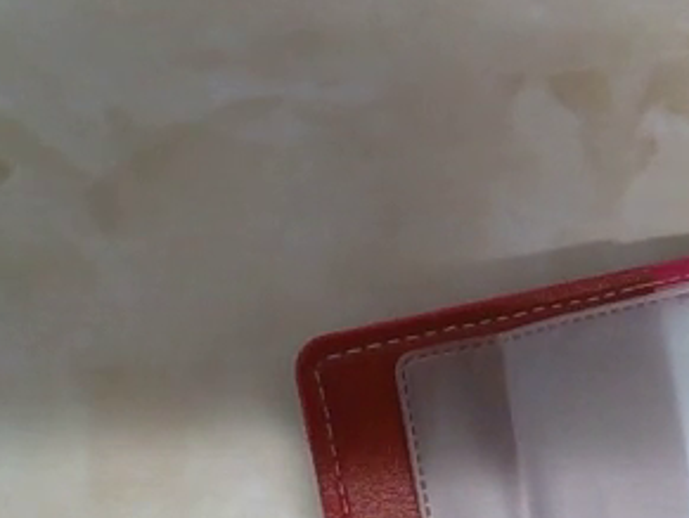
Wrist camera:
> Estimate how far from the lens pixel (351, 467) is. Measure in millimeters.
Depth: 149 millimeters.
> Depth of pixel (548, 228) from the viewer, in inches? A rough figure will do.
I'd estimate 6 inches.
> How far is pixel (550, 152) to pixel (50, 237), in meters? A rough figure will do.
roughly 0.08 meters
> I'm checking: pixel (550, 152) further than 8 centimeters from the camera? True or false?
true
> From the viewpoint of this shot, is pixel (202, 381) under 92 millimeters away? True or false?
false
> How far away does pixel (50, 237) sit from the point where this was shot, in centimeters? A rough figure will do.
It's about 15 centimeters away.
